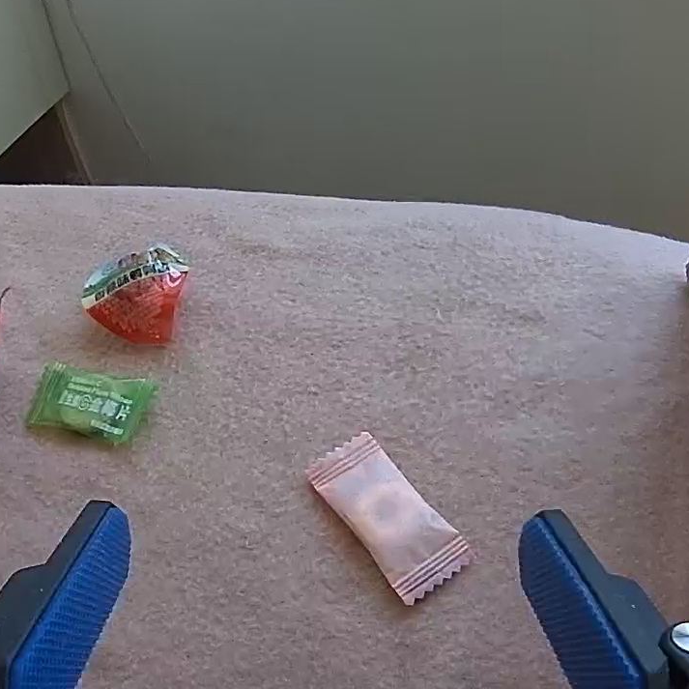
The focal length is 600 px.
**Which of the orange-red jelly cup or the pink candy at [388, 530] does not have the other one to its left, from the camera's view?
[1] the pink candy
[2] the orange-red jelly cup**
[2]

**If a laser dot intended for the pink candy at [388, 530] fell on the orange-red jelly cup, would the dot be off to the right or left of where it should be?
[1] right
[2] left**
[2]

